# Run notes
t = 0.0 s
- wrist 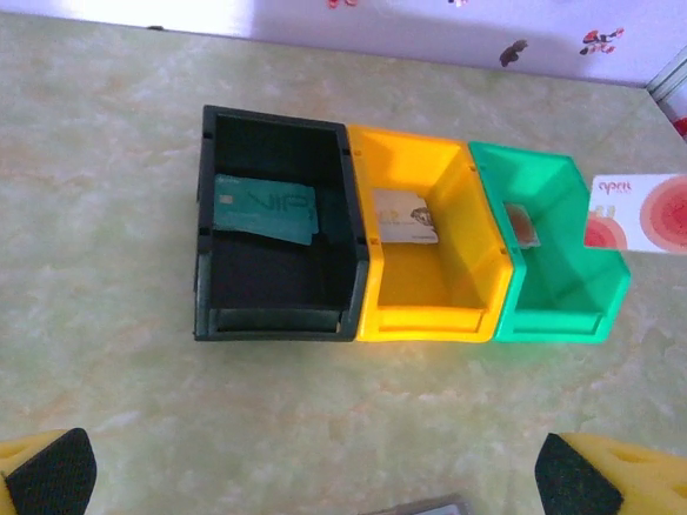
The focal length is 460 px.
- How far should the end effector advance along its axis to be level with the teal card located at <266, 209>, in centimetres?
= 32.1
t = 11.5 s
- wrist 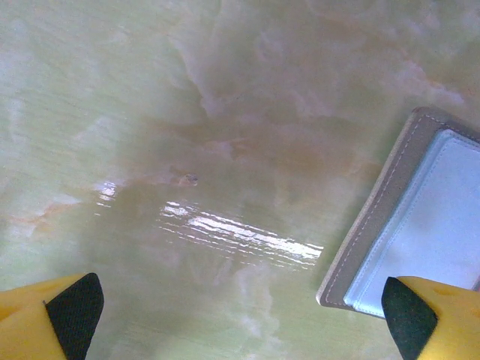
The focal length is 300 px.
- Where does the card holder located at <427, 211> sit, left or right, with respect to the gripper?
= right
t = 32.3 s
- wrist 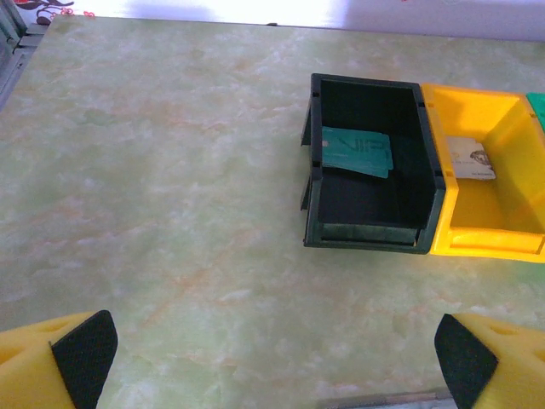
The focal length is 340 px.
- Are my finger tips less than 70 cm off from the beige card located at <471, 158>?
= Yes.
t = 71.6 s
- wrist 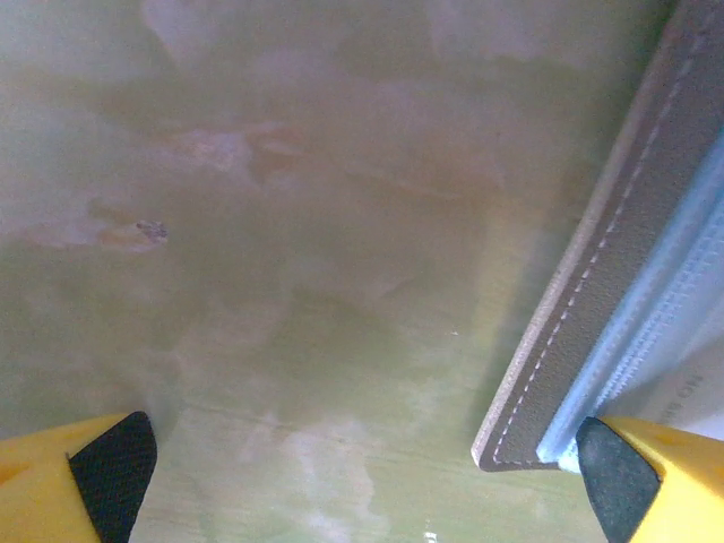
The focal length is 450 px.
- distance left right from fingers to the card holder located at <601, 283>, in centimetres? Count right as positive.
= 4.1
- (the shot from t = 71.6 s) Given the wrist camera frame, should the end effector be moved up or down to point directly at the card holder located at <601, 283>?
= up
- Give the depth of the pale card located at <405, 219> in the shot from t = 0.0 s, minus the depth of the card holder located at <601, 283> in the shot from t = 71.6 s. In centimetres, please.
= 37.2
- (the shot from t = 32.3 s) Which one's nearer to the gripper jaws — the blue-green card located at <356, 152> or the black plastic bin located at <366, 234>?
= black plastic bin
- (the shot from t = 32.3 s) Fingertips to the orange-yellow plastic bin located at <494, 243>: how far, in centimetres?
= 30.3
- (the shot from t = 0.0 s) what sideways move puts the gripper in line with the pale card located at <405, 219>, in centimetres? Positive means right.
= 8.4
